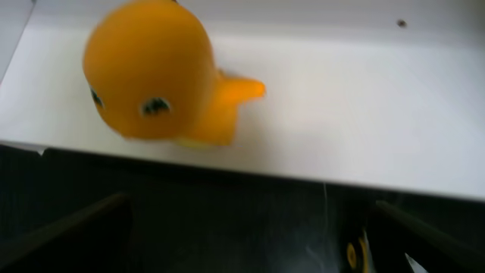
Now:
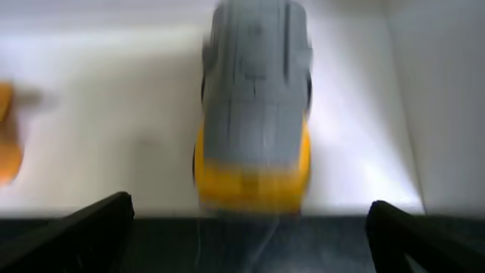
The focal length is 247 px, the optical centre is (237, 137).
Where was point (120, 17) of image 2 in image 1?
[308, 30]
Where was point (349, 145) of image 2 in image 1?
out of view
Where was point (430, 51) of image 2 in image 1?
out of view
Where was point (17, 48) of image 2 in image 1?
[227, 45]
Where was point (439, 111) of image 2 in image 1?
out of view
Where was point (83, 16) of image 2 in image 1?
[277, 26]
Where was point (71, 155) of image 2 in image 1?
[277, 131]
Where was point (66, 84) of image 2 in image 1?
[268, 77]
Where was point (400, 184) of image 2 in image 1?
out of view
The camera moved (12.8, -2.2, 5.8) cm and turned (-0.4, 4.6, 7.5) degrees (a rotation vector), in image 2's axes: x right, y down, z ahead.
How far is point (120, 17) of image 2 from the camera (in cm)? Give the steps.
Same point in image 1: (308, 30)
Lens distortion: small
Corrected for the turn = (308, 30) rotated by (0.4, -4.6, -7.5) degrees = (273, 23)
Parallax in x = 273 - 120 = 153 px
Pixels from centre = 273 - 237 = 36 px
Depth = (focal length × move right - pixels from centre × move ahead) / parallax = (247 × 12.8 - 36 × 5.8) / 153 = (3161.6 - 208.8) / 153 = 2952.8 / 153 = 19.3 cm
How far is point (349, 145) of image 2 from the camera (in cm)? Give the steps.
Same point in image 1: out of view, so can't triangulate
Estimated depth ≈ 15.5 cm
